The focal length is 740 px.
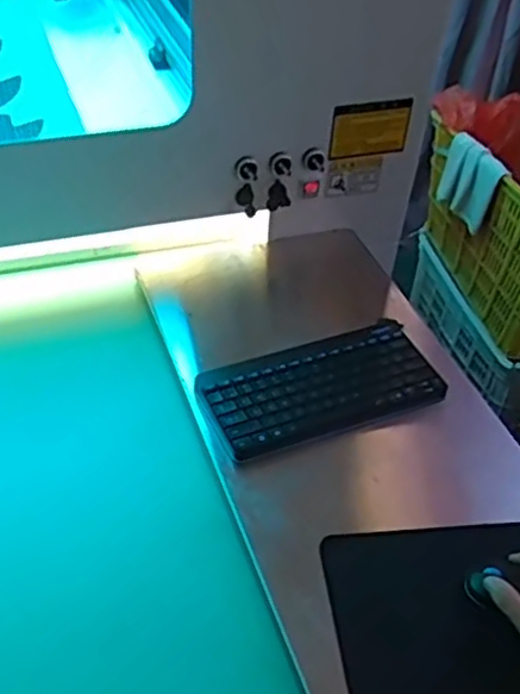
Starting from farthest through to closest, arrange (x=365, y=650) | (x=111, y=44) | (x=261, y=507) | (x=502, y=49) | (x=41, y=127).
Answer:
(x=502, y=49), (x=111, y=44), (x=41, y=127), (x=261, y=507), (x=365, y=650)

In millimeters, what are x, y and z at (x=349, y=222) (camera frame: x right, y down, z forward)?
(135, -186, 1157)

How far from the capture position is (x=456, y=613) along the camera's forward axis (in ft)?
2.298

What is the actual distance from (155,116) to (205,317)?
0.480m

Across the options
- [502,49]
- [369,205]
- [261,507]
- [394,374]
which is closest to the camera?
[261,507]

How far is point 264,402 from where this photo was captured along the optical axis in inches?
33.78

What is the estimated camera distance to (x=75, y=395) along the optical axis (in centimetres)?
99.9

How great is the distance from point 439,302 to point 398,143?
3.324 ft

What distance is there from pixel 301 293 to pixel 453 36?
4.489 ft

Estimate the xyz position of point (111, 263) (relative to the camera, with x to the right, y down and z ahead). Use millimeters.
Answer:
(-216, -118, 1094)

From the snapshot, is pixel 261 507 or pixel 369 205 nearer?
pixel 261 507

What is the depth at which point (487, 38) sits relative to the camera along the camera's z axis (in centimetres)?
221.2

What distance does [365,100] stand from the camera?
1066 mm

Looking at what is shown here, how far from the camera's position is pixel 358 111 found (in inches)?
41.27

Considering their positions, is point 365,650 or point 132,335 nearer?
point 365,650

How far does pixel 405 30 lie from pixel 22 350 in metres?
0.657

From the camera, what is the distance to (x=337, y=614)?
2.243ft

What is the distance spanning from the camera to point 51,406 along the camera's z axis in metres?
1.008

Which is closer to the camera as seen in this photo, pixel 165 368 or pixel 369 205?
pixel 165 368

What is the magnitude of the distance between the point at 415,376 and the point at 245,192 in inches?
14.47

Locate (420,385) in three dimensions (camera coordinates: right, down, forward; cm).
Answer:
(19.4, 4.8, 89.9)

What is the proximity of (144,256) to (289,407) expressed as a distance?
38.7 cm

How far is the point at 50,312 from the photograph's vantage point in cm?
103.0
